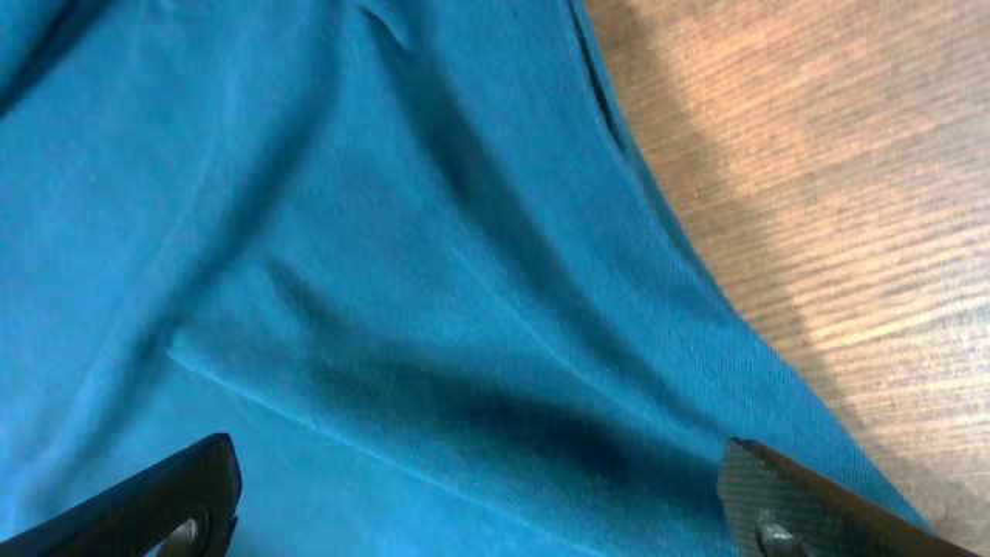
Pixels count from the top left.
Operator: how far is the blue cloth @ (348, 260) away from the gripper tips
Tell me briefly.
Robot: It's 11.9 cm.
